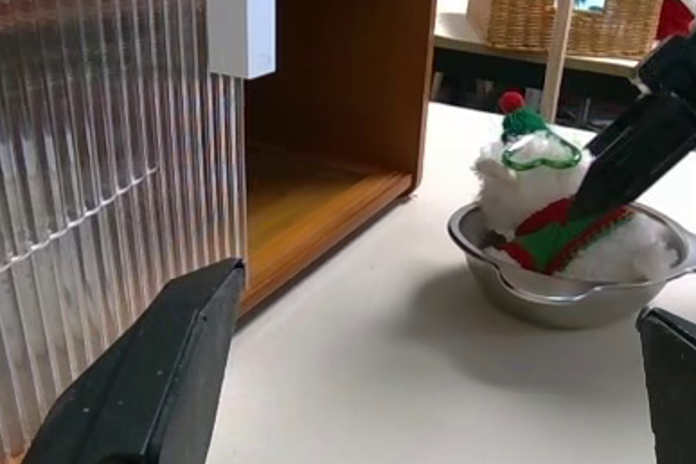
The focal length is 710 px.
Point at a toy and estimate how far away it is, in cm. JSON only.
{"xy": [531, 173], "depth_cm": 36.3}
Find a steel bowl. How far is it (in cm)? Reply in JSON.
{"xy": [554, 303], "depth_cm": 34.9}
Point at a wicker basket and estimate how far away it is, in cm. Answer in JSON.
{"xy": [511, 11], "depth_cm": 105.6}
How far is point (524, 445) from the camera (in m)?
0.29
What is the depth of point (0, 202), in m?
0.20
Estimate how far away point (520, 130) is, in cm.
37.7
